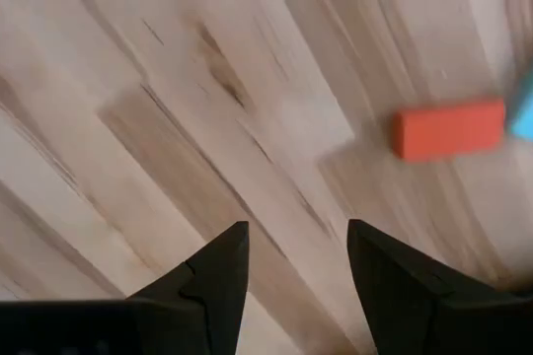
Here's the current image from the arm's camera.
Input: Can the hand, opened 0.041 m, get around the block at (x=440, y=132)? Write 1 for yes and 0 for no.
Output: 1
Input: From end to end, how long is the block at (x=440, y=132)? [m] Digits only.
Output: 0.065
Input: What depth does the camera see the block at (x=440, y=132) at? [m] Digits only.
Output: 0.193
